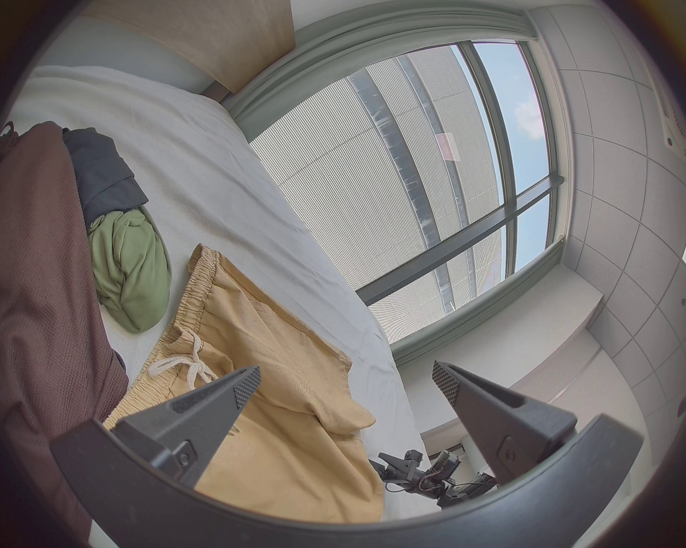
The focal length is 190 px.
the spot at pixel <182, 360>/the spot at pixel <264, 190> closer to camera	the spot at pixel <182, 360>
camera range to the spot at pixel <322, 229>	48.2 inches
the spot at pixel <221, 334> camera range	7.4 inches
Euclidean distance the spot at pixel <182, 360> to the spot at pixel <264, 190>	27.2 inches
viewer distance to the spot at pixel <191, 213>	10.2 inches
the spot at pixel <272, 241> camera range	20.5 inches
distance camera to the spot at pixel <419, 389>	67.2 inches
the spot at pixel <272, 241> to the spot at pixel <191, 213> straight line	10.6 inches
